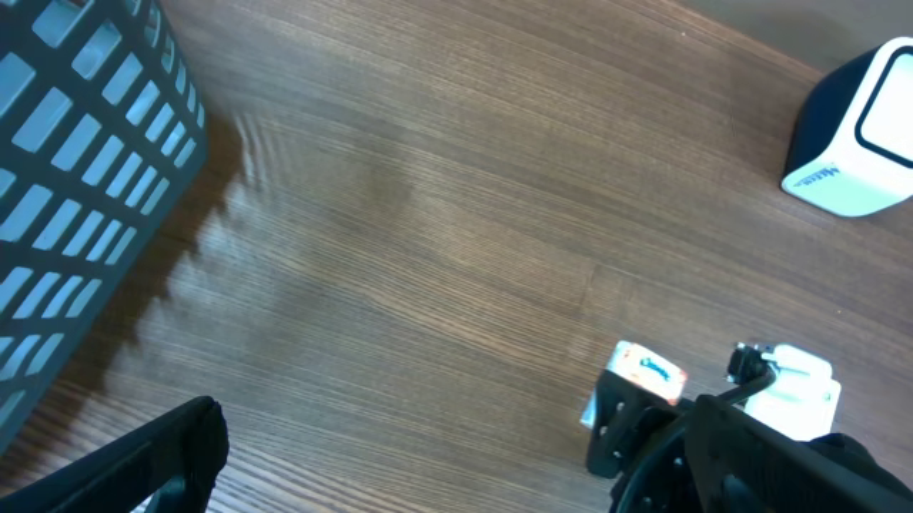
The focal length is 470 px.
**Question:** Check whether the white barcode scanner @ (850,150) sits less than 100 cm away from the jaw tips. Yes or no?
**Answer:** yes

